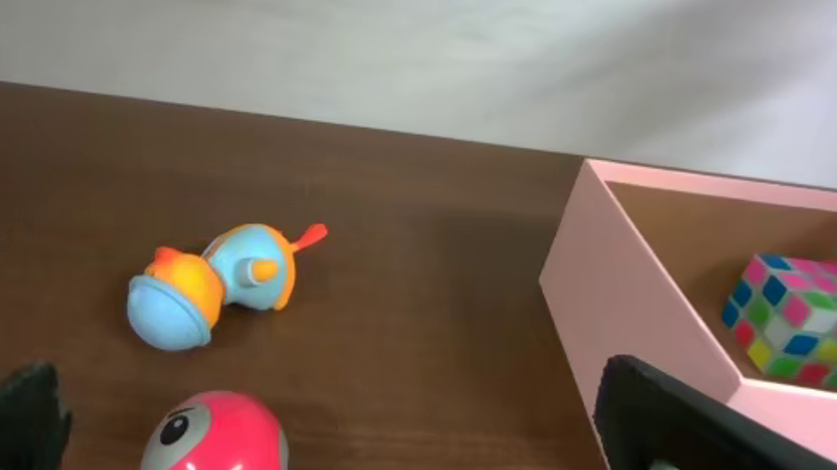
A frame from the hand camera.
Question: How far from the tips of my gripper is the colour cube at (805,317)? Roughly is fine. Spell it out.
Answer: Three hundred fifty-eight millimetres

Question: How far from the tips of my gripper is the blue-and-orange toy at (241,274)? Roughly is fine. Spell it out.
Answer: Two hundred forty-one millimetres

